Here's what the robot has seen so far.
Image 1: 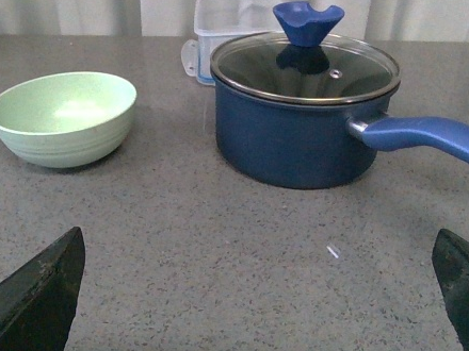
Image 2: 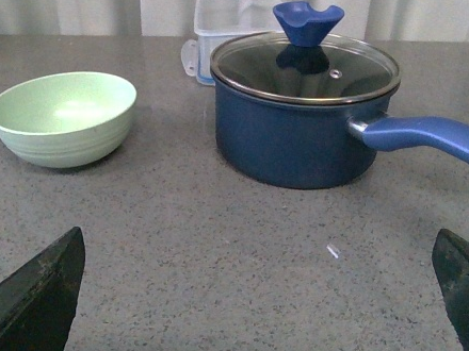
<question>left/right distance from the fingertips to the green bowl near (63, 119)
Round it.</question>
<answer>Estimate: 17 centimeters to the left.</answer>
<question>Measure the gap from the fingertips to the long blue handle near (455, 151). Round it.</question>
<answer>Looks like 21 centimeters.</answer>
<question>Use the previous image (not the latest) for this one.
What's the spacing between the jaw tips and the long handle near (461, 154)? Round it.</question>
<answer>About 21 centimeters.</answer>
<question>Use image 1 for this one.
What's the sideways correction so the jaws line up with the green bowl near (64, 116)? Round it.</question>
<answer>Best guess: 17 centimeters to the left.</answer>
